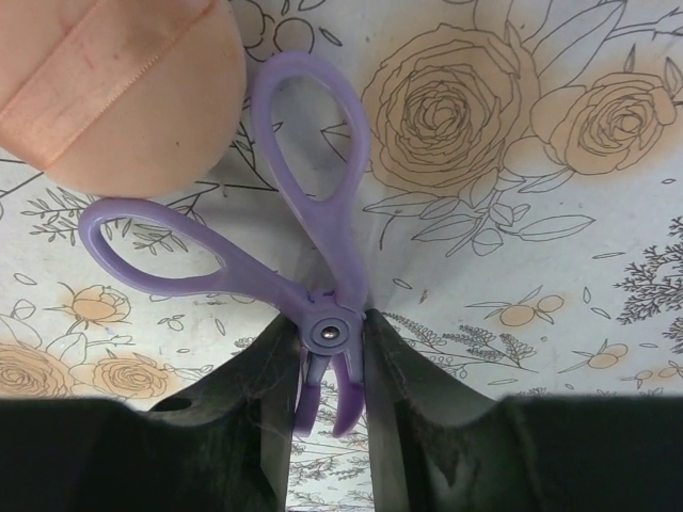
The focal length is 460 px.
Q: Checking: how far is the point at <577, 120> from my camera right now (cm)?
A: around 10.9 centimetres
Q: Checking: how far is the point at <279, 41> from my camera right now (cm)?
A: around 9.5 centimetres
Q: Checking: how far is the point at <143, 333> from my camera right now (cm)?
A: around 15.2 centimetres
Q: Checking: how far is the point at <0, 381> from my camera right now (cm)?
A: around 16.7 centimetres
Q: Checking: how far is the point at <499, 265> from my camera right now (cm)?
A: around 13.9 centimetres
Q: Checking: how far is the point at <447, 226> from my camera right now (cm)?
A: around 12.8 centimetres
